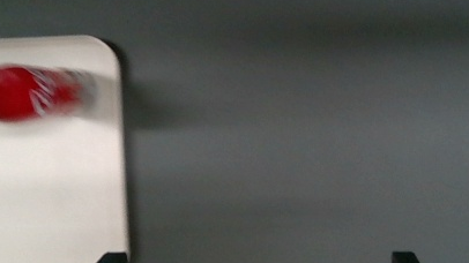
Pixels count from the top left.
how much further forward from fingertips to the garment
I can't spot any garment.

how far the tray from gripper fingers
From the fingertips, the distance to the tray comes to 44.7 centimetres.

